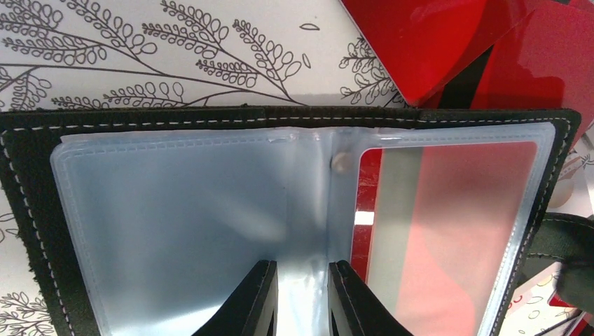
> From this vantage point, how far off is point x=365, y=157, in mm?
about 77 mm
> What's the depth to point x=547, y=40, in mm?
about 88 mm
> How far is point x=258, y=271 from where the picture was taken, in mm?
about 82 mm
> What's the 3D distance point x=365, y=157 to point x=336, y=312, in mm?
about 42 mm
